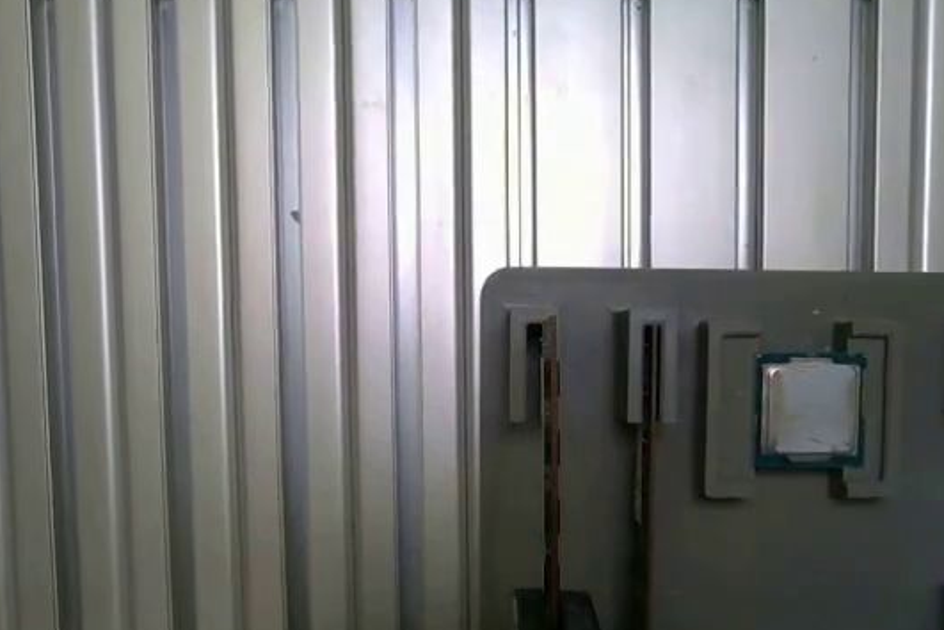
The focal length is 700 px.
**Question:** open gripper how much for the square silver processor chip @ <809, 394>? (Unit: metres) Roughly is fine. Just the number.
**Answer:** 0.03

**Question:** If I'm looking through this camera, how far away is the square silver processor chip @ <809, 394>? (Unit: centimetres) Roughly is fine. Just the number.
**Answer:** 22

